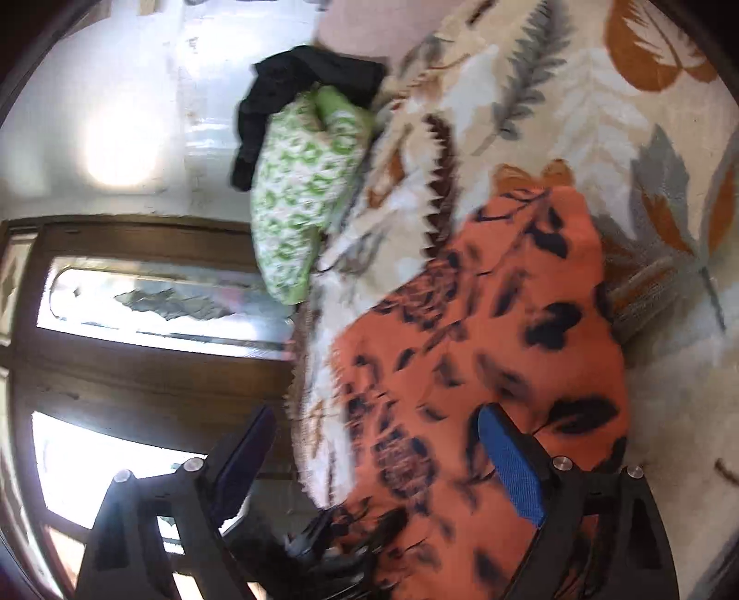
distance camera the point at 496,519
Use centimetres.

10.1

how far the point at 186,399 from the cloth at 485,346
Use centimetres. (Use null if it's out of view.)

112.4

How long would a straight line from the point at 257,554 to the point at 408,171 be in centimetres?

41.7

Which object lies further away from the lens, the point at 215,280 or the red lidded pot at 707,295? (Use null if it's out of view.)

null

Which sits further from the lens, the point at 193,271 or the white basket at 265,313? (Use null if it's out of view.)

null

